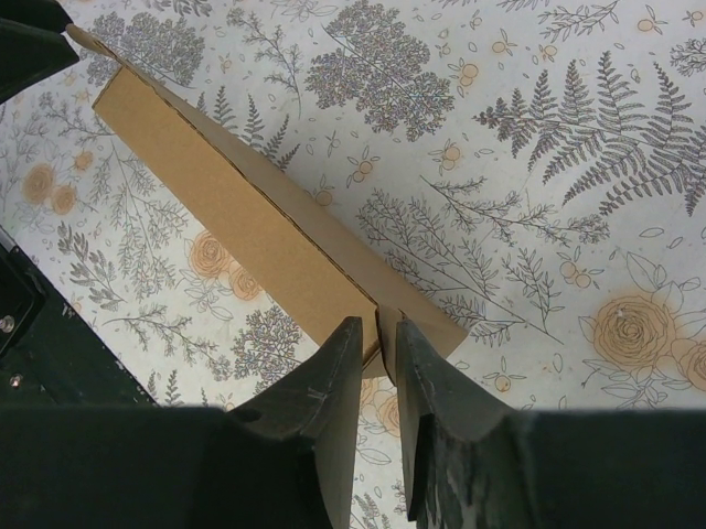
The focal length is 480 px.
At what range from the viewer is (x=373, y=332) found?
0.169m

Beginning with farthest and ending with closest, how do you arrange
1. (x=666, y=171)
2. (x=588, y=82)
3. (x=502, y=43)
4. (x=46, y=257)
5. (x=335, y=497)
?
(x=46, y=257)
(x=502, y=43)
(x=588, y=82)
(x=666, y=171)
(x=335, y=497)

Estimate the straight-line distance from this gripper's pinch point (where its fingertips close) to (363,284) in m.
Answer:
0.037

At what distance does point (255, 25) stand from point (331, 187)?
6.55 inches

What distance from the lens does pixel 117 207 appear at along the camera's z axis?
41.5cm

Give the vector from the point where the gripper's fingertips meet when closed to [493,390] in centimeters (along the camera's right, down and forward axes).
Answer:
(7.5, 5.5, 12.7)

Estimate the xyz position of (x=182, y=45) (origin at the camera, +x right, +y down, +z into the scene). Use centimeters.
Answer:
(-14.8, -19.1, 42.5)

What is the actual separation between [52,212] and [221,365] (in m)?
0.234

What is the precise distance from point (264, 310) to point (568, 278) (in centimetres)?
20.4

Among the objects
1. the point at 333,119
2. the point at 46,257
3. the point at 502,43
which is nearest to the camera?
the point at 502,43

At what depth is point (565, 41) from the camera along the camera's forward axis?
0.984 feet

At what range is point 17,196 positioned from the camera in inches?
18.37

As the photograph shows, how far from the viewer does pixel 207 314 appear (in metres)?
0.360

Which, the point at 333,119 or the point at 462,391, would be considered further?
the point at 333,119

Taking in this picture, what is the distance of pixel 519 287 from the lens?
282mm

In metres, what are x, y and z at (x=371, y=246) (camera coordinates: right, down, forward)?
(0.013, -0.012, 0.321)

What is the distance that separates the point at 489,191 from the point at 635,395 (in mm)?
145

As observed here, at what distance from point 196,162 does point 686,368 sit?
0.268 metres

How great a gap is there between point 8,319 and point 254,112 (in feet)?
0.914

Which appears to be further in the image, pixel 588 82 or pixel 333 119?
pixel 333 119

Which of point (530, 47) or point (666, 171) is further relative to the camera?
point (530, 47)

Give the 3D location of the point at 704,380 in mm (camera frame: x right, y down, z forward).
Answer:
(185, 61, 238)

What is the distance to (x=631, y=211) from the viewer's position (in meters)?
0.266

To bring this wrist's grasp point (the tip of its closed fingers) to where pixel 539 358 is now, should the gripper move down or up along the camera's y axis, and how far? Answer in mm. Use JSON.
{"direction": "down", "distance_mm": 35}

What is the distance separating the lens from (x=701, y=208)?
253mm

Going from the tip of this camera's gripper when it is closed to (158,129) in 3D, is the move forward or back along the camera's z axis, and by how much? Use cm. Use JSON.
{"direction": "forward", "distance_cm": 8.0}

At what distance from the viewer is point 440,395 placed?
0.084 metres
